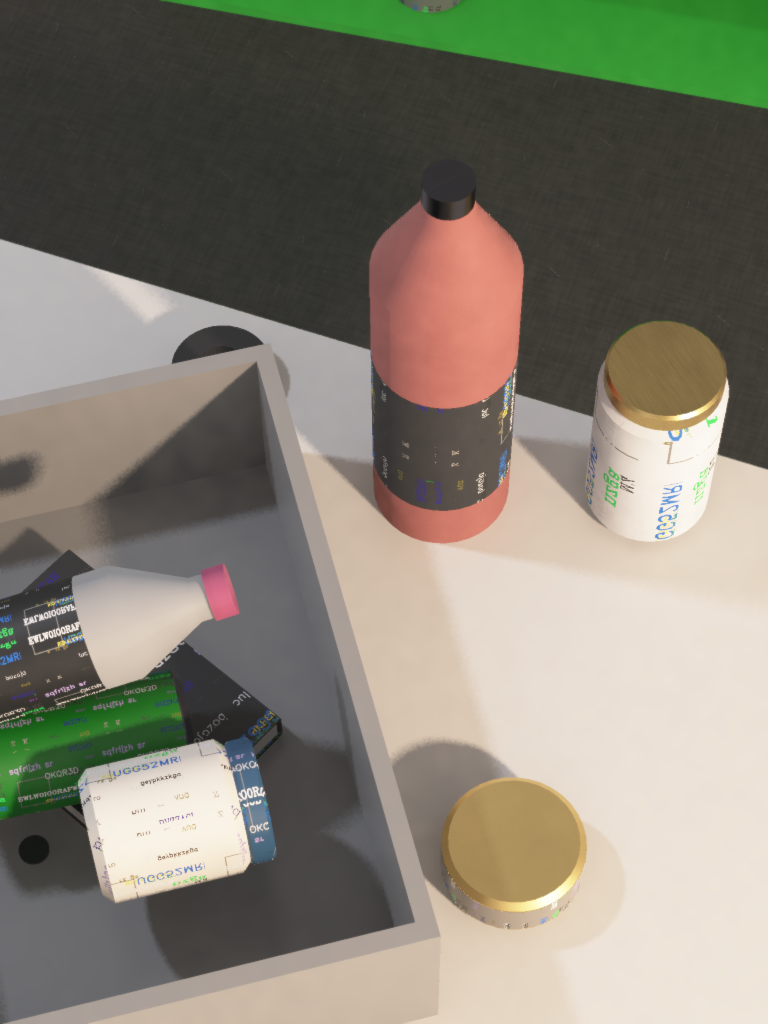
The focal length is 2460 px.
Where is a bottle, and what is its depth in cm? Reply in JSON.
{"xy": [444, 361], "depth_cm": 140.1}
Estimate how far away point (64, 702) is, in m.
1.383
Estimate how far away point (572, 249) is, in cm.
273.5
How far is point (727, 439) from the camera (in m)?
2.602
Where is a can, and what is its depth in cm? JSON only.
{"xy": [513, 853], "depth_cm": 142.4}
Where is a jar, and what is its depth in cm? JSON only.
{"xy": [656, 430], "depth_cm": 146.7}
